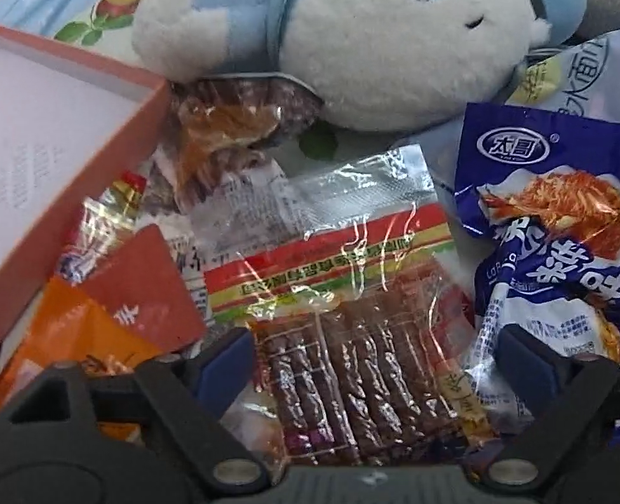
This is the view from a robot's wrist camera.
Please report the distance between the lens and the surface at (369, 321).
15.9 cm
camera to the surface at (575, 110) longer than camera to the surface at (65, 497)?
Yes
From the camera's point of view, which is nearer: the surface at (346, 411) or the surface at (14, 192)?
The surface at (346, 411)
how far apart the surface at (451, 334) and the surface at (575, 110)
11.7 cm
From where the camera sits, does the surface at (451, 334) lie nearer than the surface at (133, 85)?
Yes
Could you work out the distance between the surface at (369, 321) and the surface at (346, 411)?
3.2 cm
